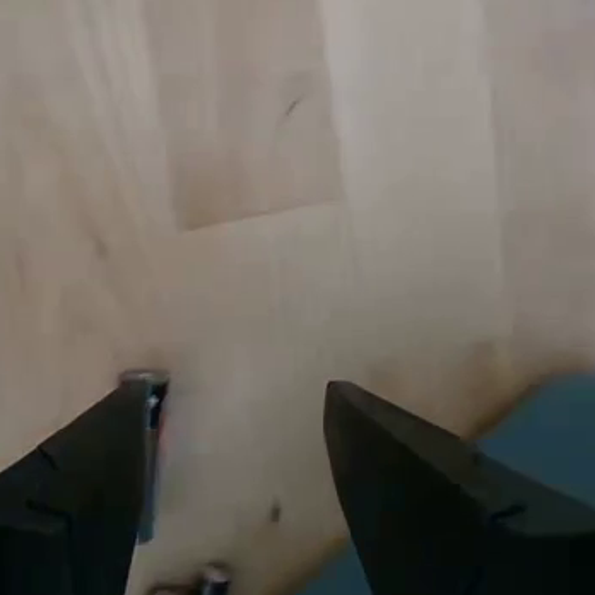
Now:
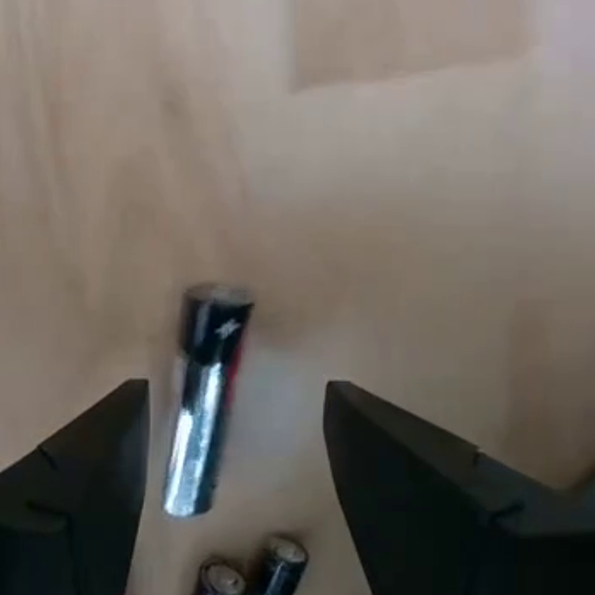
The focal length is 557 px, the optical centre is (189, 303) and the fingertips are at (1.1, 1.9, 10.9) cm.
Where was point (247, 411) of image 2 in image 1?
[172, 462]
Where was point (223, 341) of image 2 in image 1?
[150, 410]
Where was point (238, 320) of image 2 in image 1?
[158, 395]
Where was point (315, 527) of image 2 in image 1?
[236, 556]
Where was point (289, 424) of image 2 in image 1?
[207, 470]
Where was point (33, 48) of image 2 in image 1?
[1, 217]
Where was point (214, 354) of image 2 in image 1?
[145, 421]
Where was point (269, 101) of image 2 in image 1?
[167, 239]
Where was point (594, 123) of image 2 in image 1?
[404, 240]
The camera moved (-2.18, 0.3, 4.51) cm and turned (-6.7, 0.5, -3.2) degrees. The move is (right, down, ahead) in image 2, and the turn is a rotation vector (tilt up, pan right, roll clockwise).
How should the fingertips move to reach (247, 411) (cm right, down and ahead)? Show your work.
Match in image 1: (172, 462)
Lens distortion: small
Without the rotation = (172, 462) rotated by (6.7, -0.5, 3.2) degrees = (161, 392)
Parallax in x = 161 − 247 = -86 px
Pixels from centre = 161 − 189 = -28 px
Depth = (focal length × move right − pixels from centre × move ahead) / parallax = (557 × (-2.18) − (-28) × 4.51) / (-86) = (-1214.26 − (-126.28)) / (-86) = -1087.98 / (-86) = 12.7 cm
Right of the camera = (x − centre x) × depth / focal length = (247 − 189) × 12.7 / 557 = 1.3 cm
Down from the camera = (y − centre y) × depth / focal length = (411 − 303) × 12.7 / 557 = 2.5 cm
Offset = (right, down, depth) − fingertips = (1.3, 2.5, 12.7) − (1.1, 1.9, 10.9) = (0.2, 0.6, 1.8) cm
Between the fingers? maybe
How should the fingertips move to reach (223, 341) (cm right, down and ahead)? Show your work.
Match in image 1: (150, 410)
Lens distortion: small
Without the rotation = (150, 410) rotated by (6.7, -0.5, 3.2) degrees = (142, 341)
Parallax in x = 142 − 223 = -81 px
Pixels from centre = 142 − 189 = -47 px
Depth = (focal length × move right − pixels from centre × move ahead) / parallax = (557 × (-2.18) − (-47) × 4.51) / (-81) = (-1214.26 − (-211.97)) / (-81) = -1002.29 / (-81) = 12.4 cm
Right of the camera = (x − centre x) × depth / focal length = (223 − 189) × 12.4 / 557 = 0.8 cm
Down from the camera = (y − centre y) × depth / focal length = (341 − 303) × 12.4 / 557 = 0.8 cm
Offset = (right, down, depth) − fingertips = (0.8, 0.8, 12.4) − (1.1, 1.9, 10.9) = (-0.3, -1.1, 1.5) cm
Between the fingers? no
